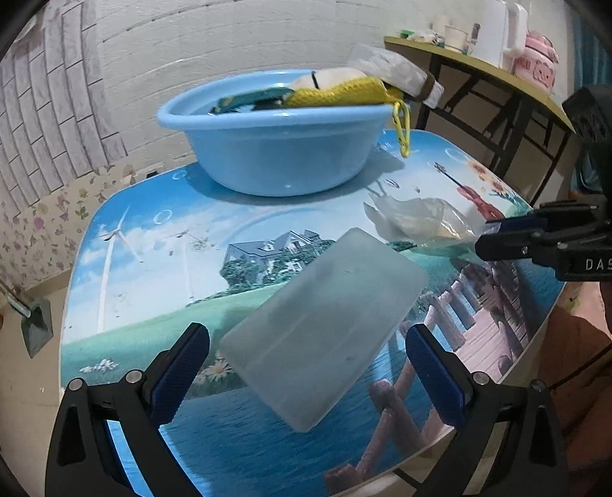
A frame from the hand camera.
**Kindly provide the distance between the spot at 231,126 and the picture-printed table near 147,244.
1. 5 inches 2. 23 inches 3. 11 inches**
1. 5 inches

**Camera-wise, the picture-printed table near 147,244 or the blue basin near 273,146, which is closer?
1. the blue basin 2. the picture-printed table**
1. the blue basin

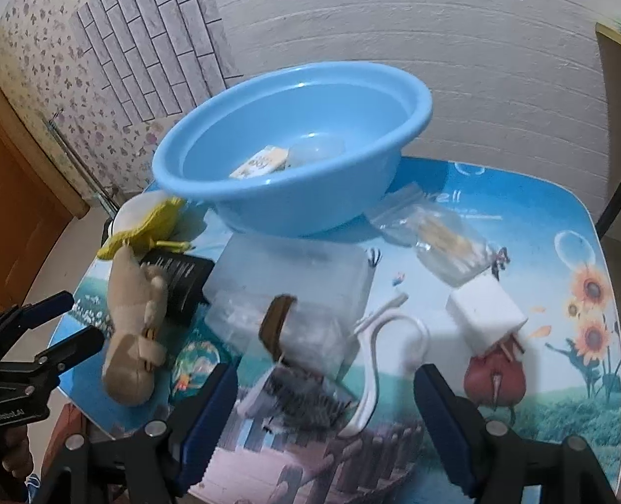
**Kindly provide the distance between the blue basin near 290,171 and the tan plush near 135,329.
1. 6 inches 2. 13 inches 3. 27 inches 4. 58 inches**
1. 6 inches

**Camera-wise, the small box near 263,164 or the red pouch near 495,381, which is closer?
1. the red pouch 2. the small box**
1. the red pouch

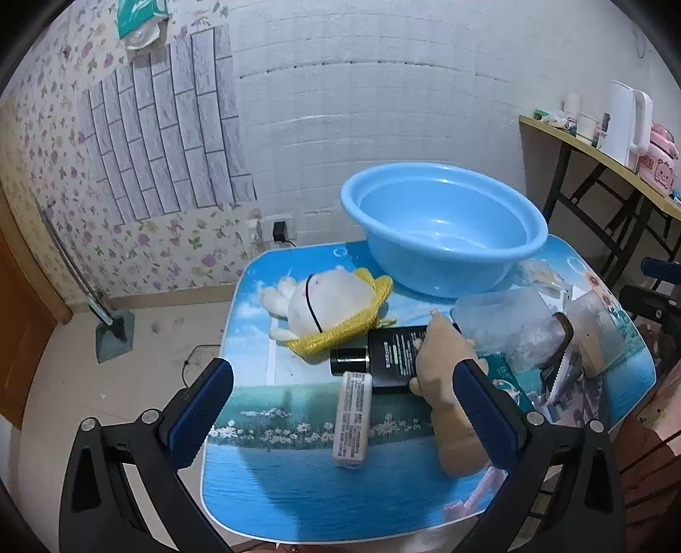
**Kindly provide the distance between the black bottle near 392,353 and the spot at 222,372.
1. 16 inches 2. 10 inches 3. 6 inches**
3. 6 inches

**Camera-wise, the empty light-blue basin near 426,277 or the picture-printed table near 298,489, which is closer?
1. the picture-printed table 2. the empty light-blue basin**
1. the picture-printed table

